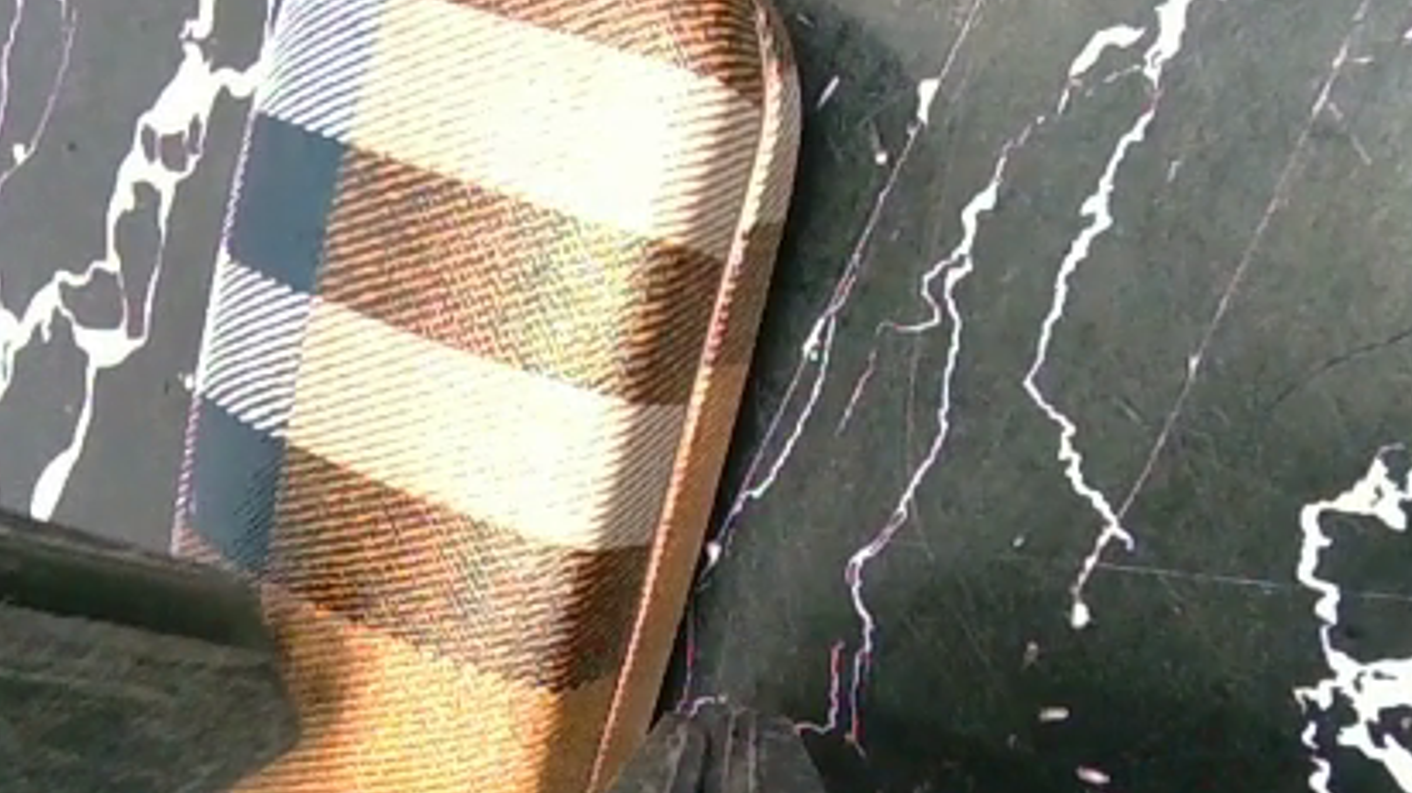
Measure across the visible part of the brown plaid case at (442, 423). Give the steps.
Actual size: about 6.2 cm
Edge pixels: (200, 368), (712, 486)
Size in the image = sqrt((712 - 200)^2 + (486 - 368)^2) = 525 px
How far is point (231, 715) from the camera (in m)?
0.137
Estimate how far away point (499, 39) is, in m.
0.136
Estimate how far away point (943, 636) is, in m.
0.155
